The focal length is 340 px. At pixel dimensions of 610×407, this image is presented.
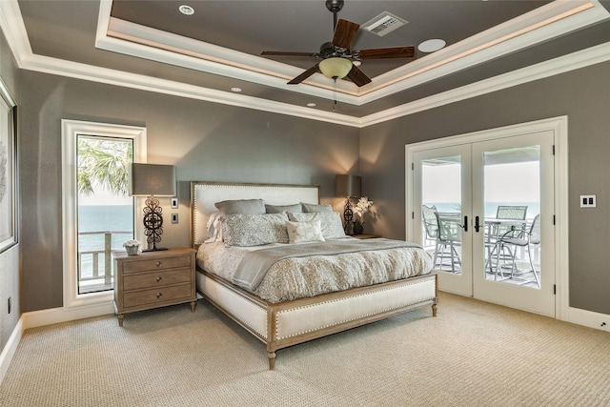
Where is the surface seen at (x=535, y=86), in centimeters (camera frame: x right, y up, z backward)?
(259, 132, -380)

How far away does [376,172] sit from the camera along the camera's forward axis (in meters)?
5.78

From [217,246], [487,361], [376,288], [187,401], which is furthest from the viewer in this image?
[217,246]

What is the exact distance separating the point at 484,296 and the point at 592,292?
1.13 metres

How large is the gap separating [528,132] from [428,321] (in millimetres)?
2425

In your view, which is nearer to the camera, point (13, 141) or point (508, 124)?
point (13, 141)

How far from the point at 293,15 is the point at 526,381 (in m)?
3.56

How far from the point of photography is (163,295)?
3.71 m

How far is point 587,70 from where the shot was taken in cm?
340

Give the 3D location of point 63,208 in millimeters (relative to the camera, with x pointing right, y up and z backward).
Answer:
(-2575, -51, -3594)

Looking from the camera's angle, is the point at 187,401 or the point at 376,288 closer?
the point at 187,401

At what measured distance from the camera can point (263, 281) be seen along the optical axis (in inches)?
108

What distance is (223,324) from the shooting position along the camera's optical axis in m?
3.50

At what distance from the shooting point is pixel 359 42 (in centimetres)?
373

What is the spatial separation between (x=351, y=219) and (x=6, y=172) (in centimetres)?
451

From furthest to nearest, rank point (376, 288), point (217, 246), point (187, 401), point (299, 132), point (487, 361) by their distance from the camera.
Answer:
point (299, 132)
point (217, 246)
point (376, 288)
point (487, 361)
point (187, 401)

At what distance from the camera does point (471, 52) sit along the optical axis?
3701 mm

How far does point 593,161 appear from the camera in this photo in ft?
11.1

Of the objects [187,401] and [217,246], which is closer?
[187,401]

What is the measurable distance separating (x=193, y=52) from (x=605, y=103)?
14.0ft

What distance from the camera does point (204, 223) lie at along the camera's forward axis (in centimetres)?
443

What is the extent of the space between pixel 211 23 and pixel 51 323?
11.5ft

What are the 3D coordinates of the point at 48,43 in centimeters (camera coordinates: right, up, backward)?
(-241, 150, -316)
